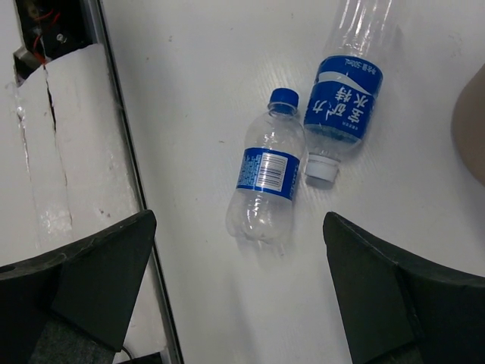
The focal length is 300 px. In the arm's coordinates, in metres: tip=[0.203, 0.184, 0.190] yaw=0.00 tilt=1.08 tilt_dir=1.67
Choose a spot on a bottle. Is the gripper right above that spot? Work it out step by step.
Bottle: pixel (260, 211)
Spot straight below the gripper: (269, 228)
Error right in the image ≈ -0.008 m
Error up in the image ≈ 0.014 m
Image right, in the arm's axes = (cos(yaw), sin(yaw)) = (cos(0.00), sin(0.00)) = (1.000, 0.000)
Image up, in the arm's axes = (-sin(yaw), cos(yaw)) = (0.000, 1.000)
Move = error right × image right + error up × image up = -0.008 × (1.000, 0.000) + 0.014 × (0.000, 1.000) = (-0.008, 0.014) m
Goal = tip + move = (0.203, 0.184) + (-0.008, 0.014) = (0.195, 0.198) m
Length of the move = √((-0.008)² + 0.014²) = 0.016 m
Lined up (within 0.02 m)? 0.016 < 0.02, so yes
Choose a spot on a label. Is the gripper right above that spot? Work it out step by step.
Label: pixel (268, 171)
Spot straight below the gripper: (269, 228)
Error right in the image ≈ 0.000 m
Error up in the image ≈ 0.052 m
Image right, in the arm's axes = (cos(yaw), sin(yaw)) = (cos(0.00), sin(0.00)) = (1.000, 0.000)
Image up, in the arm's axes = (-sin(yaw), cos(yaw)) = (0.000, 1.000)
Move = error right × image right + error up × image up = 0.000 × (1.000, 0.000) + 0.052 × (0.000, 1.000) = (0.000, 0.052) m
Goal = tip + move = (0.203, 0.184) + (0.000, 0.052) = (0.203, 0.236) m
Length of the move = √(0.000² + 0.052²) = 0.052 m
Lined up (within 0.02 m)? 0.052 ≥ 0.02, so no
